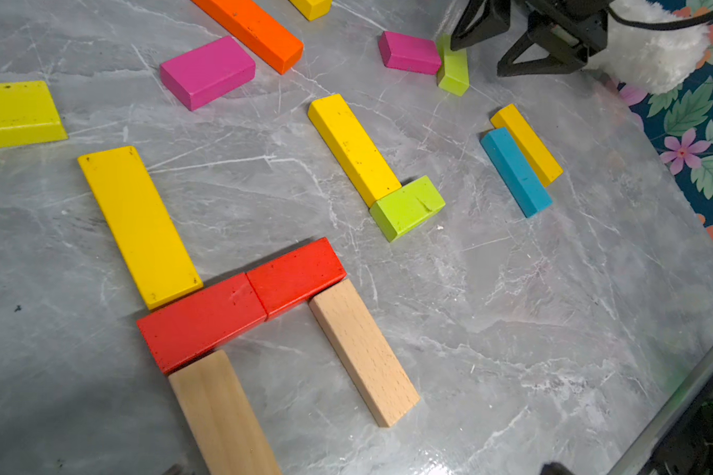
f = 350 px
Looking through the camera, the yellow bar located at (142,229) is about 19.8 cm away.
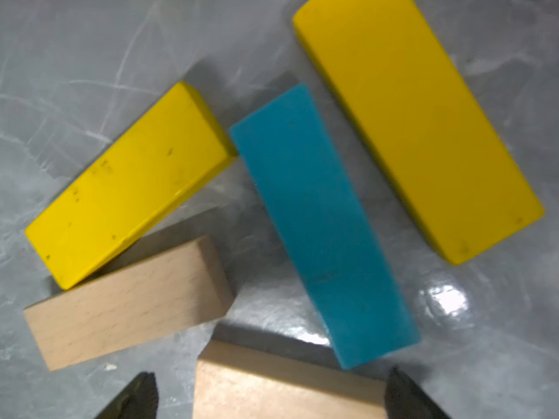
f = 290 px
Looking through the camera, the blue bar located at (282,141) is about 9.8 cm away.
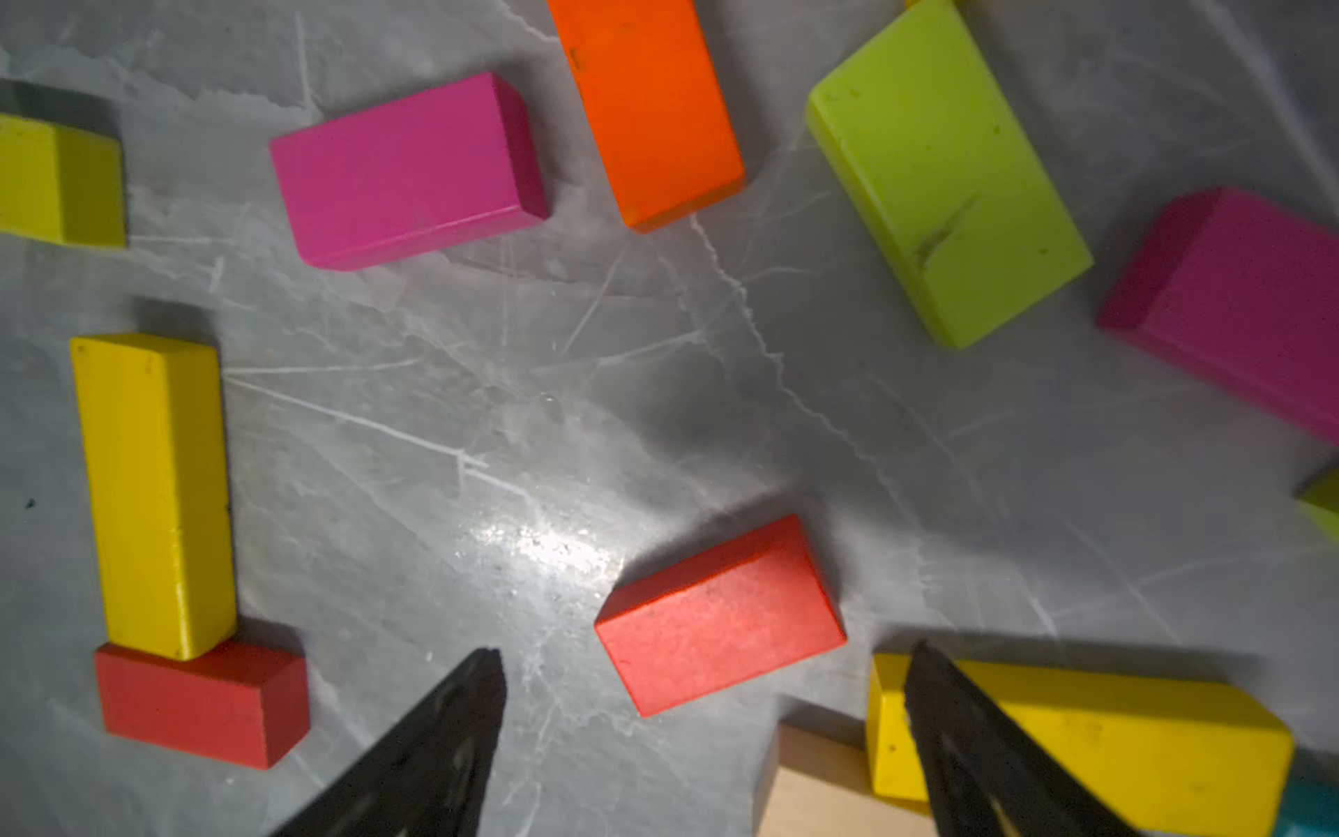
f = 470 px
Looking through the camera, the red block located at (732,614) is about 12.0 cm away.
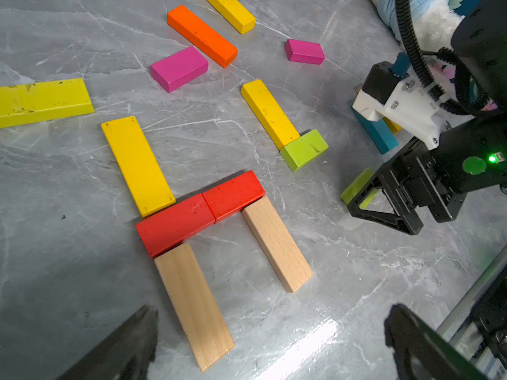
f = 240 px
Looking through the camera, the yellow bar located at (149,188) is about 21.2 cm away.
